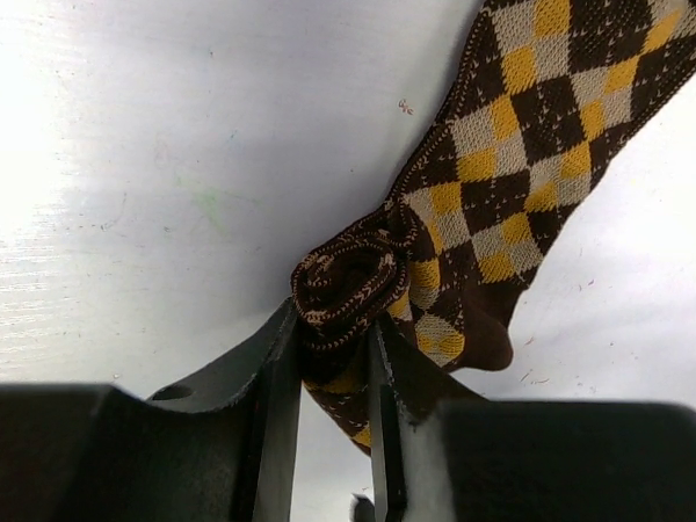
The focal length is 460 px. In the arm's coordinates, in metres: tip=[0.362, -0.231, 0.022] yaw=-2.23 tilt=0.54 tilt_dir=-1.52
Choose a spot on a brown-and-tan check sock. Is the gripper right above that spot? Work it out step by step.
Brown-and-tan check sock: pixel (572, 60)
Going straight down, the gripper lands at: (337, 309)
Gap right in the image ≈ 0.081 m
Gap up in the image ≈ 0.073 m
Image right, in the arm's axes = (cos(yaw), sin(yaw)) = (cos(-2.23), sin(-2.23)) = (-0.612, -0.790)
Image up, in the arm's axes = (-sin(yaw), cos(yaw)) = (0.790, -0.612)
Move = gap right * image right + gap up * image up = 0.081 * (-0.612, -0.790) + 0.073 * (0.790, -0.612) = (0.008, -0.109) m
Goal = tip + move = (0.362, -0.231) + (0.008, -0.109) = (0.370, -0.340) m
Distance to move = sqrt(0.008^2 + (-0.109)^2) = 0.109 m
Lined up (within 0.02 m)? 0.109 >= 0.02, so no
